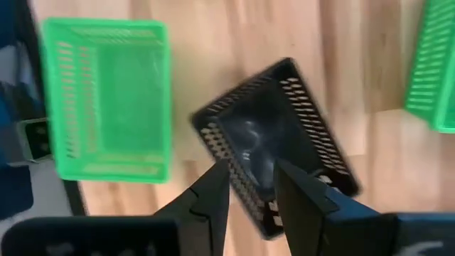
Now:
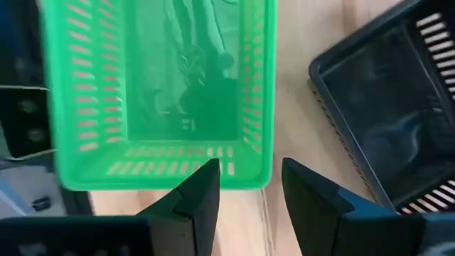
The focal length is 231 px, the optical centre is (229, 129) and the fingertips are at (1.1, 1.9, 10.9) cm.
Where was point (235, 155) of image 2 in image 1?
[160, 162]
